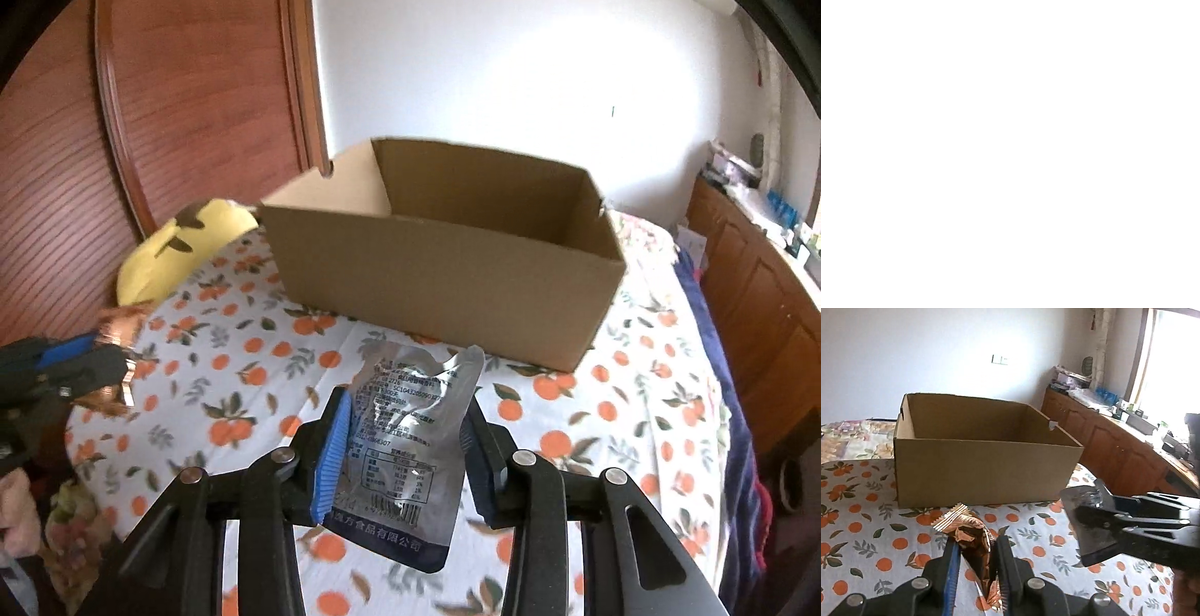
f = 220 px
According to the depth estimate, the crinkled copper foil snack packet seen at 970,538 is 11.1 centimetres from the camera.
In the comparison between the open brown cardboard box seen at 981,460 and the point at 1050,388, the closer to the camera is the open brown cardboard box seen at 981,460.
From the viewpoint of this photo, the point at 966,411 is 49.7 centimetres away.
